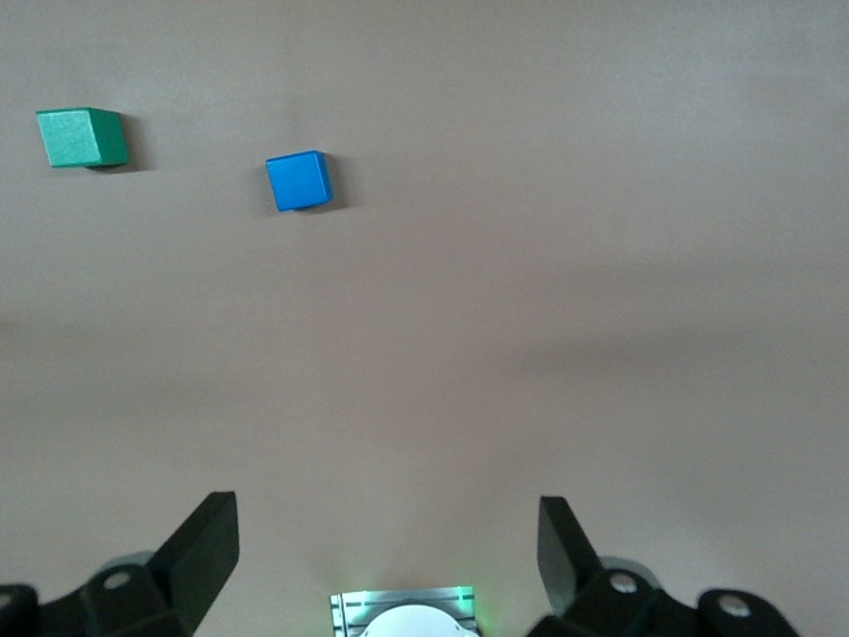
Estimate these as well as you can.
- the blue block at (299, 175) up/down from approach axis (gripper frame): up: 15.9cm
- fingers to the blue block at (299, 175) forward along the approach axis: 34.4cm
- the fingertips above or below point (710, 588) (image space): above
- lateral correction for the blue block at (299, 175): left
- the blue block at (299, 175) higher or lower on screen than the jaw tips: higher
